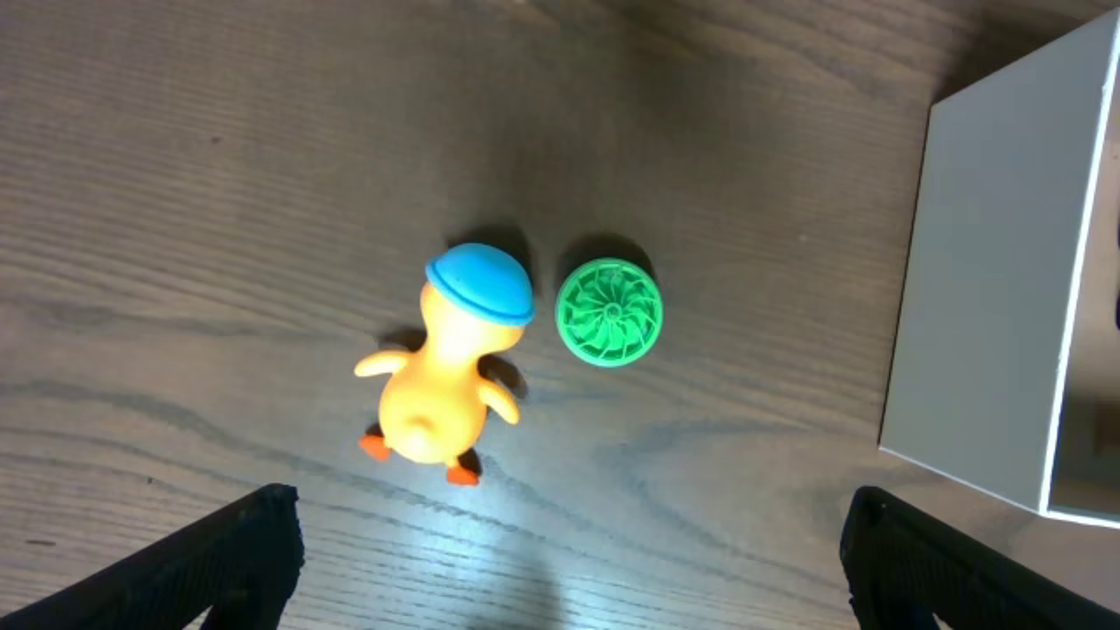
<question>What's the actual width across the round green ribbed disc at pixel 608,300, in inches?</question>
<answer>Approximately 2.0 in.</answer>
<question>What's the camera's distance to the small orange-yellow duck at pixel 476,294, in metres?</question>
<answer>The camera is 0.247 m from the small orange-yellow duck at pixel 476,294.</answer>
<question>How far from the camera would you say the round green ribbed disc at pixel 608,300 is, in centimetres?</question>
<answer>The depth is 27.0 cm.</answer>
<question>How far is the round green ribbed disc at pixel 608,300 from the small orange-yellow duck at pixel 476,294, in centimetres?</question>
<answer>Close to 6.3 cm.</answer>
